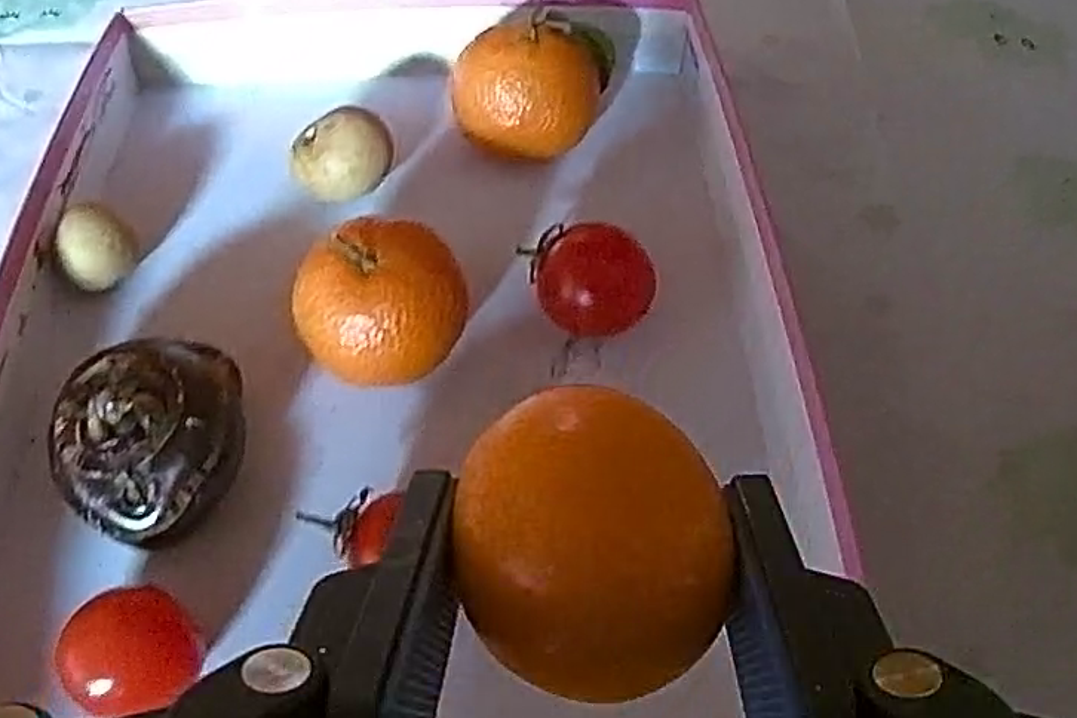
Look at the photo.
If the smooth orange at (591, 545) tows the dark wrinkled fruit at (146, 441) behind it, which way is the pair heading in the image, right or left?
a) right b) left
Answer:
a
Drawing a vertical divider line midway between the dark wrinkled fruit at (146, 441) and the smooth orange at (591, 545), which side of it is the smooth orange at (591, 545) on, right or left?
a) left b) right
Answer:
b
